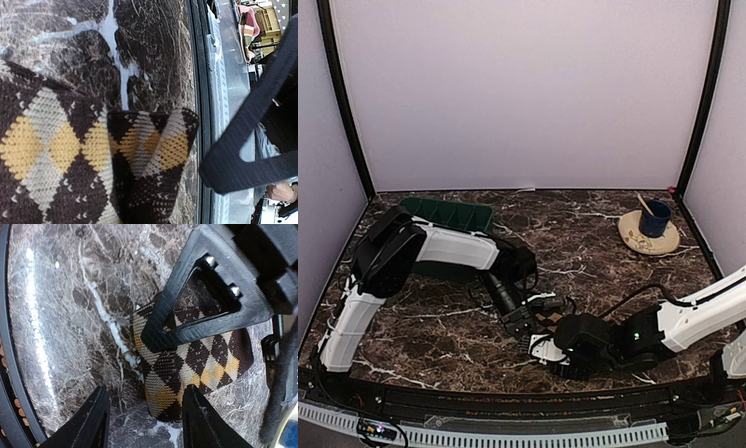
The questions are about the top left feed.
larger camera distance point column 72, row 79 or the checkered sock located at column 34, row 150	point column 72, row 79
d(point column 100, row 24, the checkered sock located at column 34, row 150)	7.3 centimeters
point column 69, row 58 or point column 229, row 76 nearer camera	point column 69, row 58
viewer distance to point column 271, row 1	277.7 centimeters
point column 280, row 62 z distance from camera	7.8 centimeters
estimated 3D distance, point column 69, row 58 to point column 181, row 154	6.1 centimeters
